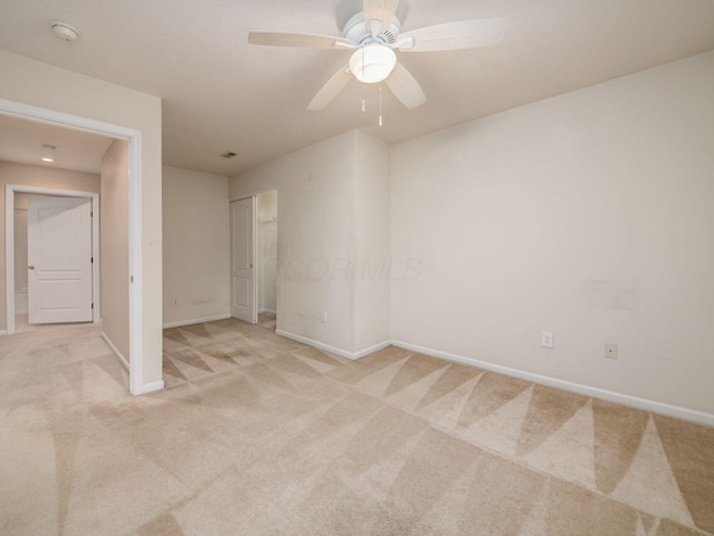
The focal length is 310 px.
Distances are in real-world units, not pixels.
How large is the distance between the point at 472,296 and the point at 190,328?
401 cm

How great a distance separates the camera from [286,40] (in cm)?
146

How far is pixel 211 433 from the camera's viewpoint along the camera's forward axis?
197 cm

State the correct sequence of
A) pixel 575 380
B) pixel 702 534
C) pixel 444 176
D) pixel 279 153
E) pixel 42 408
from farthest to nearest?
1. pixel 279 153
2. pixel 444 176
3. pixel 575 380
4. pixel 42 408
5. pixel 702 534

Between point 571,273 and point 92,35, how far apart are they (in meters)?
3.78

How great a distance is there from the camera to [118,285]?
3.21 meters

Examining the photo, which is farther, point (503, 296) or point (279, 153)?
point (279, 153)

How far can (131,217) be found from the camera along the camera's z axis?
2421 millimetres

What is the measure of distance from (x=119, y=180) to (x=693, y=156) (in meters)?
4.83

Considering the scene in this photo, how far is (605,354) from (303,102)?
3.23m

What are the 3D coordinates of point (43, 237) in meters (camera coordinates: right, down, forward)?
(-4.96, -0.47, 4.66)

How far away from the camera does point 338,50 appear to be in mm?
1987

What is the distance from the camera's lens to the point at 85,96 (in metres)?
2.19

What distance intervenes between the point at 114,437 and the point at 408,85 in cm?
282

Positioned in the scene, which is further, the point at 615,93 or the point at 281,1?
the point at 615,93

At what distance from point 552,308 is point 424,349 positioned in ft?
4.48

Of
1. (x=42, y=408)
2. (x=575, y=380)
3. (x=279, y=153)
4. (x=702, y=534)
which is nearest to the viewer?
(x=702, y=534)

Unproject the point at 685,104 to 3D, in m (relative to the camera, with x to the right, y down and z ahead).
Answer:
(2.25, -1.12, 2.27)

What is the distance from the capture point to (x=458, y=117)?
3.11m

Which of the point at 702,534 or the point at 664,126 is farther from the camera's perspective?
the point at 664,126

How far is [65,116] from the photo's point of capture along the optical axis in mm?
2103

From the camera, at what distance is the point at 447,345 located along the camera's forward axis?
3.45 metres

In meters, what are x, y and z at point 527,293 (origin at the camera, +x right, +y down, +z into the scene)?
(1.54, 0.23, 2.93)
